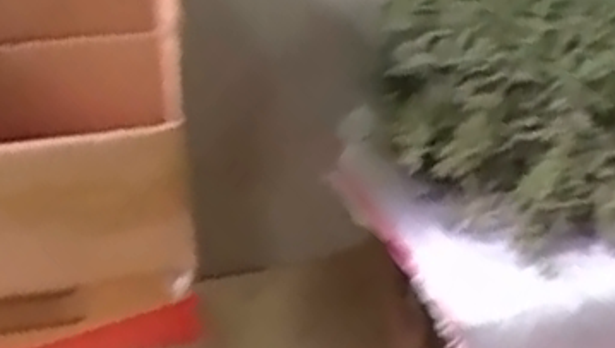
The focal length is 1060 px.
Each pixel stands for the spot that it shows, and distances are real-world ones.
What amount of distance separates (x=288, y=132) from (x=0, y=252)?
1.710 ft

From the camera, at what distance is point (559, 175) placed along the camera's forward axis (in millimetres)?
1057

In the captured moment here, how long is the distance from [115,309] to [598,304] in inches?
19.33

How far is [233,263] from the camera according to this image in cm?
142.2

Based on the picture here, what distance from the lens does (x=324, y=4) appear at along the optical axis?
1.49 metres

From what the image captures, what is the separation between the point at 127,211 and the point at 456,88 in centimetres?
36.0

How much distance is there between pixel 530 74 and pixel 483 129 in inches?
2.98

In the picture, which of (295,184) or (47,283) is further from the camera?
(295,184)

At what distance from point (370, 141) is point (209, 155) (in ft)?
0.71

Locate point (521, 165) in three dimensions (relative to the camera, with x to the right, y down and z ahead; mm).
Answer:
(221, -9, 1095)

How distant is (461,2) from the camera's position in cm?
118.5

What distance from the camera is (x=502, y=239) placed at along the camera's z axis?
3.497 ft

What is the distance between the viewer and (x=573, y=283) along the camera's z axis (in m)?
1.02

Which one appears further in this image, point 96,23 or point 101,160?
point 96,23

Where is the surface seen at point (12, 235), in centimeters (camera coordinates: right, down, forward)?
(-28.6, 6.0, 104.4)

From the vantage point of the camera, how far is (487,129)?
1090 millimetres

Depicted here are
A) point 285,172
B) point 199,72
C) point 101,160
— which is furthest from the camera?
point 285,172

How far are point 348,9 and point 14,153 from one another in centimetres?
63.6

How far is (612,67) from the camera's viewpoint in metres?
1.07

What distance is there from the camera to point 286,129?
1.47 m

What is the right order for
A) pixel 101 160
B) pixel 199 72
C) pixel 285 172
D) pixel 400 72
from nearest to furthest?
1. pixel 101 160
2. pixel 400 72
3. pixel 199 72
4. pixel 285 172

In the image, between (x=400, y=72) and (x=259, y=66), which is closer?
(x=400, y=72)

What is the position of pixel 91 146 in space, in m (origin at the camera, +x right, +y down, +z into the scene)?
(-0.210, -0.027, 1.042)
